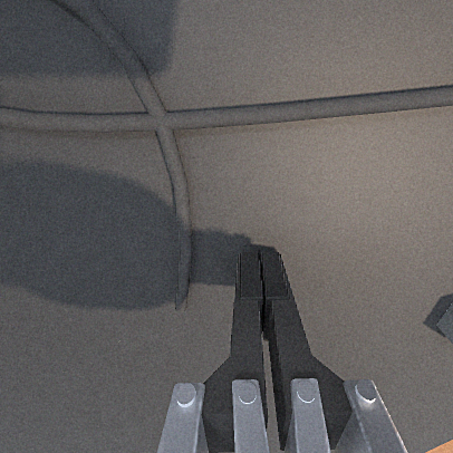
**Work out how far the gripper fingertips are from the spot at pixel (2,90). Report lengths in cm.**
12.2

